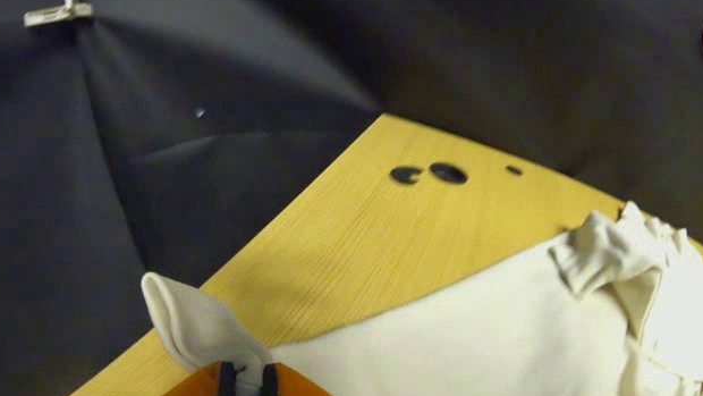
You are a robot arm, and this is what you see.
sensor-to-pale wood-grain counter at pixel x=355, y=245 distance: 34.8 cm.
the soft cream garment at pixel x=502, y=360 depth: 25.0 cm.
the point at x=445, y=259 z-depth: 34.3 cm.
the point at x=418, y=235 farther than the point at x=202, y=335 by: 22.7 cm.
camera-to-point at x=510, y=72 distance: 43.9 cm.
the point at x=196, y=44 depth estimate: 45.4 cm.
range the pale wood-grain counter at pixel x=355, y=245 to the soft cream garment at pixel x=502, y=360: 18.4 cm.
